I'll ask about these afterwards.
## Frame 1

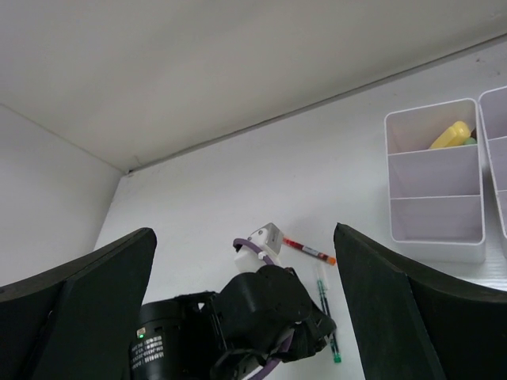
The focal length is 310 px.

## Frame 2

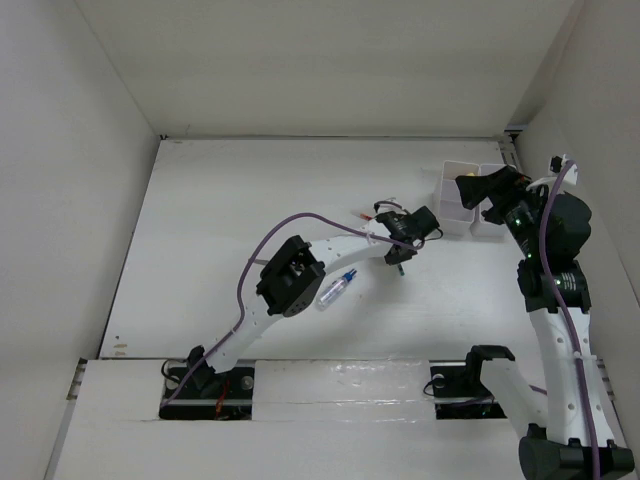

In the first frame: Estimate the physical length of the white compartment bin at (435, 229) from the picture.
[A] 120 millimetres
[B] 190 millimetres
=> B
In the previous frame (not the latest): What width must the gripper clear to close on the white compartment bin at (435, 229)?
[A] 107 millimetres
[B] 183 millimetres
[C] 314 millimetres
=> A
